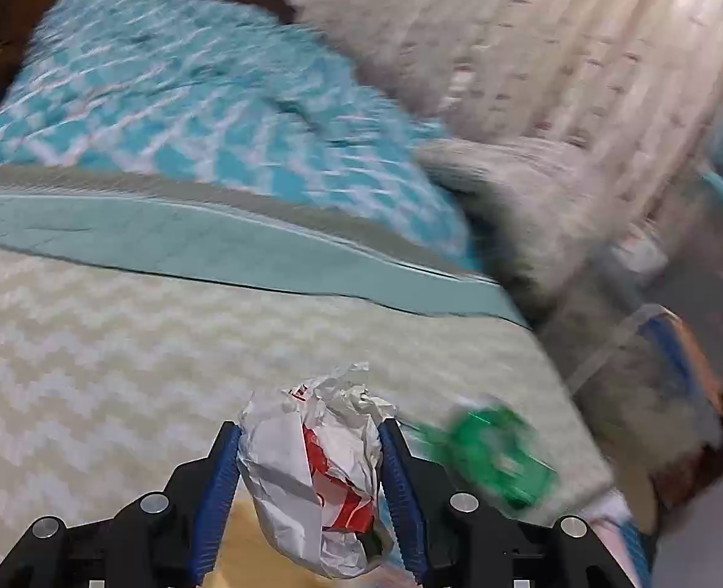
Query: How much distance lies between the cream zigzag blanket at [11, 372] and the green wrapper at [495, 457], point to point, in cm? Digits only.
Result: 34.4
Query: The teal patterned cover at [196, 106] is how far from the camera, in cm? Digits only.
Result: 67.5
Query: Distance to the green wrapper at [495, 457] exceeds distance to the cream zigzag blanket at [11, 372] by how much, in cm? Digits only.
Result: 10.7
